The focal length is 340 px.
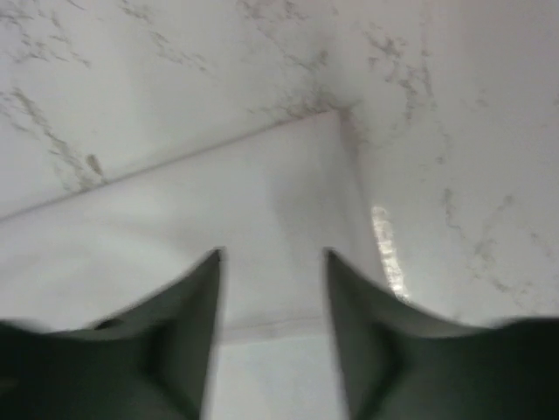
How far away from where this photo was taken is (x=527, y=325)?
3.4cm

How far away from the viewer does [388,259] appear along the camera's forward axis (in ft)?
0.644

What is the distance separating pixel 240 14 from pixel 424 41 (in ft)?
0.335

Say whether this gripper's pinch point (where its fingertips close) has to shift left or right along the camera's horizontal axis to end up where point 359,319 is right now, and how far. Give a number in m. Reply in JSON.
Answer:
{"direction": "right", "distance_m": 0.023}

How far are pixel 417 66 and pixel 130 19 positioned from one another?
0.555 feet

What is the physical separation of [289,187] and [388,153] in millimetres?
58

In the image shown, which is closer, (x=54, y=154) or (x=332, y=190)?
(x=332, y=190)

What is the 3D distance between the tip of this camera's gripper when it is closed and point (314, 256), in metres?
0.060

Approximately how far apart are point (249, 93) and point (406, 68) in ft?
0.286

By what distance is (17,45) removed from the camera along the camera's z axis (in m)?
0.218

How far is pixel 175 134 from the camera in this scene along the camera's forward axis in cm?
20.8

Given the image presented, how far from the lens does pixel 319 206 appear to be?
0.199 meters

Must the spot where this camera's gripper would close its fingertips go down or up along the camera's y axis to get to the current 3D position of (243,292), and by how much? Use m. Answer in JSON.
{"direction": "down", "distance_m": 0.030}

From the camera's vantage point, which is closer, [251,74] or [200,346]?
[200,346]

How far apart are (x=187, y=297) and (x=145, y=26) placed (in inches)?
7.12

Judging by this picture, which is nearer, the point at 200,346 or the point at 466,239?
the point at 200,346

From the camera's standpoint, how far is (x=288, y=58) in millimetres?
191

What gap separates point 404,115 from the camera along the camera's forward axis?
185 mm

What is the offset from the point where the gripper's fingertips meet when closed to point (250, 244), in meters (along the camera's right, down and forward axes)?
(-0.015, 0.000, 0.060)

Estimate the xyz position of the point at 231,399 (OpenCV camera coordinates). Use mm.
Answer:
(-31, 125, 225)

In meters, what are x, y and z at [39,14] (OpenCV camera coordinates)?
(-0.149, -0.123, 0.212)

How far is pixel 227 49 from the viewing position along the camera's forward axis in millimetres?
196

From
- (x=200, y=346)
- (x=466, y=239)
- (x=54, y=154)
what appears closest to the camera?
(x=200, y=346)

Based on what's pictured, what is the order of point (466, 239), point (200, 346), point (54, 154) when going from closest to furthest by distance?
point (200, 346), point (466, 239), point (54, 154)

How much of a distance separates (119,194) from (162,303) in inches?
6.03

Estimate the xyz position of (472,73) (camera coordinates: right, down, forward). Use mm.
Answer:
(102, -72, 177)

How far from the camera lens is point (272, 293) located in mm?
211
